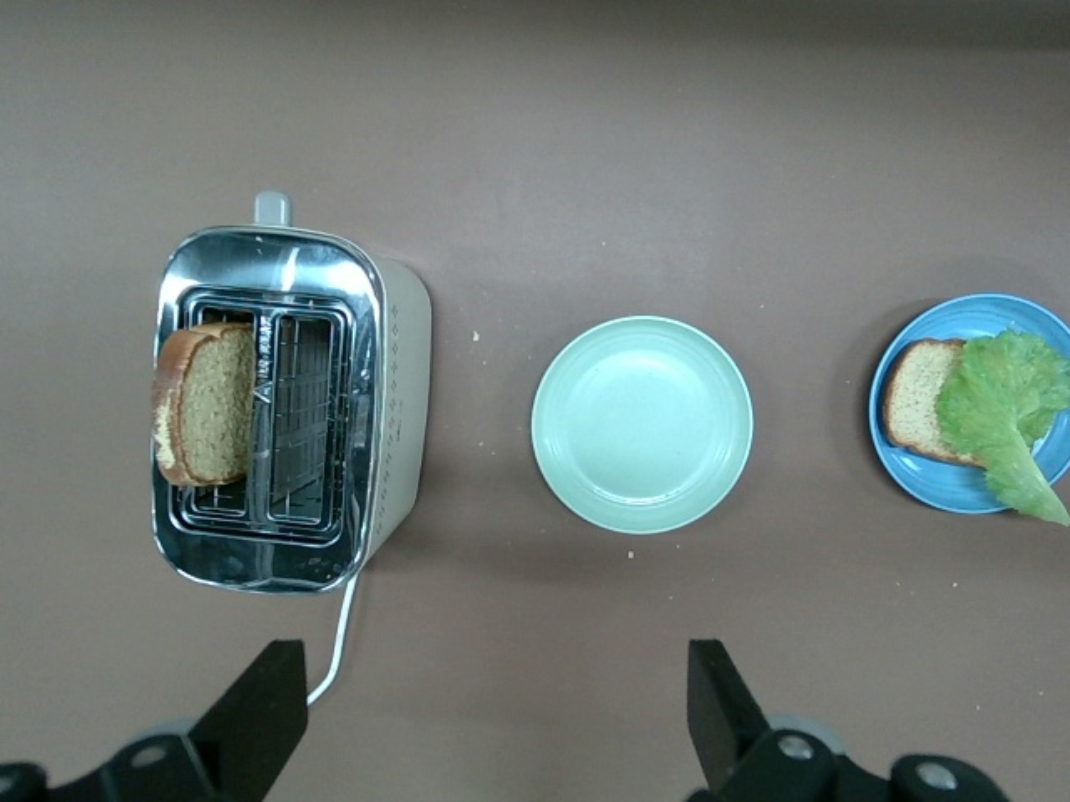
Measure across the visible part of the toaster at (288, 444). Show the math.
Actual size: about 24.4 cm
Edge pixels: (282, 591), (297, 227)
Size in pixels = sqrt((297 - 282)^2 + (591 - 227)^2) = 364 px
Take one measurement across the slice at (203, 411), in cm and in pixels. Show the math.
Actual size: about 10.2 cm
Edge pixels: (203, 324), (203, 485)
Size in pixels = 485 - 324 = 161 px
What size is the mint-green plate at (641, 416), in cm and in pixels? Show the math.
Actual size: about 19.9 cm
Edge pixels: (532, 425), (753, 425)
Size in pixels = 753 - 532 = 221 px
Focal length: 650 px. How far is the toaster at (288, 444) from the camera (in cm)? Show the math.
Depth = focal length * actual size / size in pixels = 650 * 24.4 / 364 = 43.6 cm
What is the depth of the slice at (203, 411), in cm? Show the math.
Depth = focal length * actual size / size in pixels = 650 * 10.2 / 161 = 41.2 cm
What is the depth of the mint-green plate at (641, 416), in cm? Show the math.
Depth = focal length * actual size / size in pixels = 650 * 19.9 / 221 = 58.5 cm
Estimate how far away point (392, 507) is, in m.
0.51
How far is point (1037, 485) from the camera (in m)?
0.55
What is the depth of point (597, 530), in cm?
62.0
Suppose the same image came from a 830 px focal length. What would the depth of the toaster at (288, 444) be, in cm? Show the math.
Depth = focal length * actual size / size in pixels = 830 * 24.4 / 364 = 55.6 cm
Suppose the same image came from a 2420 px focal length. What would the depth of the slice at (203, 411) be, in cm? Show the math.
Depth = focal length * actual size / size in pixels = 2420 * 10.2 / 161 = 153.3 cm
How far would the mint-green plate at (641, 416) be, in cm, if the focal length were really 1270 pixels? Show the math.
Depth = focal length * actual size / size in pixels = 1270 * 19.9 / 221 = 114.4 cm
